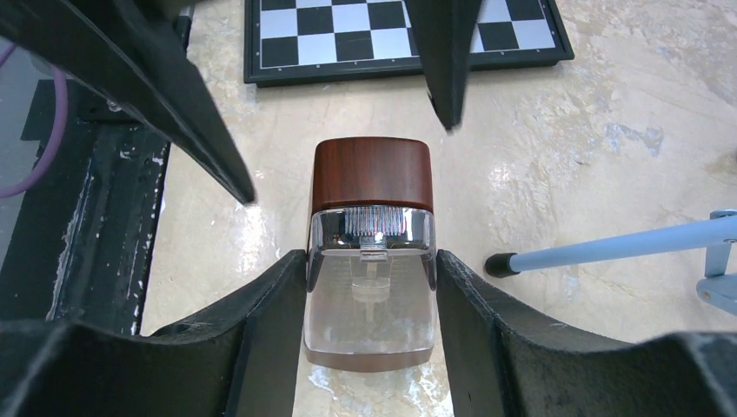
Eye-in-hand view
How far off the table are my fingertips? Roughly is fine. approximately 159 mm
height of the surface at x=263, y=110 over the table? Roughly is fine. approximately 0 mm
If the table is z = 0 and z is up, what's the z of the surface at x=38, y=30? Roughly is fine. approximately 238 mm
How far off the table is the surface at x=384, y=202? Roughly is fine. approximately 199 mm
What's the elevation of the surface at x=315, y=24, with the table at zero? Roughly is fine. approximately 18 mm
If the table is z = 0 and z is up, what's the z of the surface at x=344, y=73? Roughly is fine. approximately 17 mm
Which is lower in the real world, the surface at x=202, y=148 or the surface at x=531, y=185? the surface at x=531, y=185
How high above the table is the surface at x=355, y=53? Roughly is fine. approximately 18 mm
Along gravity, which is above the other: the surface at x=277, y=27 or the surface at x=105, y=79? the surface at x=105, y=79
